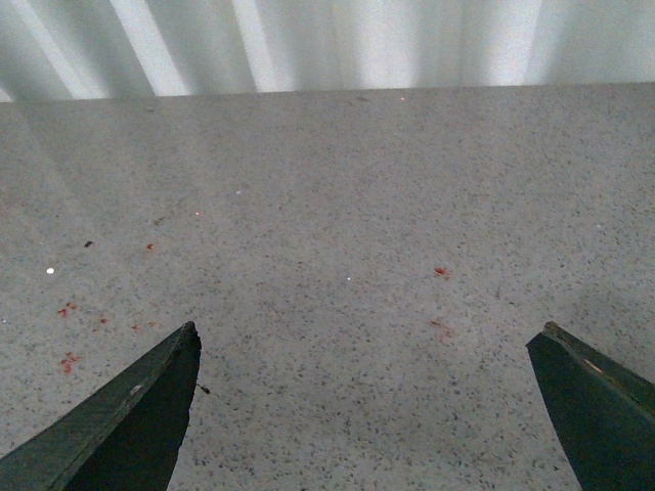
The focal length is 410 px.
Query: the spot at pixel (637, 140) further from lens than the spot at pixel (187, 396)
Return a boolean.
Result: True
Query: Could you estimate how far the spot at pixel (420, 117) is from the camera, in cm?
Result: 45.0 centimeters.
Query: Let me know whether the spot at pixel (19, 124) is farther from the camera than 110 centimeters. Return a boolean.
Result: False
Query: Which sits closer to the camera, the spot at pixel (362, 431) or the spot at pixel (186, 119), in this frame?
Result: The spot at pixel (362, 431).
Query: Taking 60 centimeters as the threshold, is the spot at pixel (582, 19) beyond it from the camera? Return a boolean.
Result: False
Query: Can you measure the spot at pixel (637, 140) to the spot at pixel (582, 19), in cm?
Result: 14.3 centimeters.
